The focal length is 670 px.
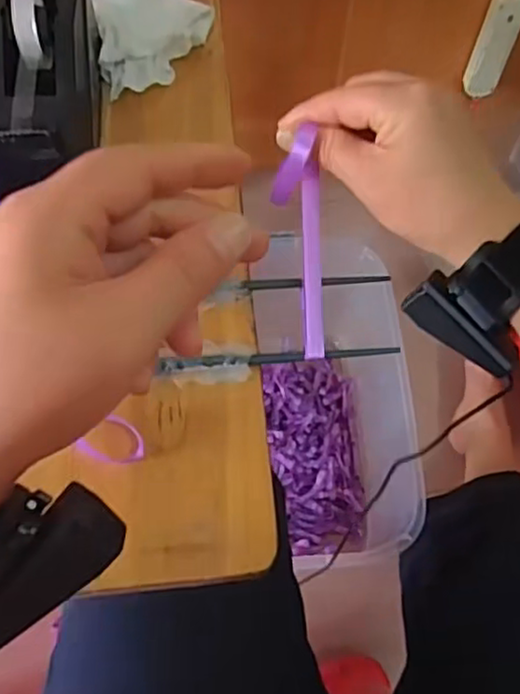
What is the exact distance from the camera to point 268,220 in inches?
49.72

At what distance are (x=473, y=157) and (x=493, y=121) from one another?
3.577 ft

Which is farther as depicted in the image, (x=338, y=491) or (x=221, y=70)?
(x=338, y=491)

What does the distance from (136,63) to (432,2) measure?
0.79 m

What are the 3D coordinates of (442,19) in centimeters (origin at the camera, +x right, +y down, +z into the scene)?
(30.1, -53.8, 110.4)

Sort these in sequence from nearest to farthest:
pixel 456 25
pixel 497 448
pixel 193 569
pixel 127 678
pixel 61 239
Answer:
pixel 61 239, pixel 193 569, pixel 127 678, pixel 497 448, pixel 456 25

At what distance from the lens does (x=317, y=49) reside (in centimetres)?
109.0

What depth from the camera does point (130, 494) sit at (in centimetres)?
35.1

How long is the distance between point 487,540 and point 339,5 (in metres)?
0.82

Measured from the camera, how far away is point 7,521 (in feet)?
0.78

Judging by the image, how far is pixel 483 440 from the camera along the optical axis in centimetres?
100.3

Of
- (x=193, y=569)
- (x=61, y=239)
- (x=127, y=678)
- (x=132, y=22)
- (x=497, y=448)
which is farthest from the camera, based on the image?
(x=497, y=448)

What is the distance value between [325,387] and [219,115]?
710 mm

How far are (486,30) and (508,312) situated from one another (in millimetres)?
943

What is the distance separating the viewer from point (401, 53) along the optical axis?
1129 mm

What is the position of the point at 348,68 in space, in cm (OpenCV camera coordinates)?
(14.8, -46.4, 112.5)

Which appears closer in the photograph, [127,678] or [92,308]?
[92,308]

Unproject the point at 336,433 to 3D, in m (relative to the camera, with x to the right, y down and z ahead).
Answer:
(0.123, 0.140, 1.077)

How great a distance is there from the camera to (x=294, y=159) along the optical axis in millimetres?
374

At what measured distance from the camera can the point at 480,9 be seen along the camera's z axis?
109.8 centimetres

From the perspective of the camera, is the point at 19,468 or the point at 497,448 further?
the point at 497,448

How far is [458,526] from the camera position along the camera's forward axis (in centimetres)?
78.1

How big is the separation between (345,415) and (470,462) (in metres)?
0.21
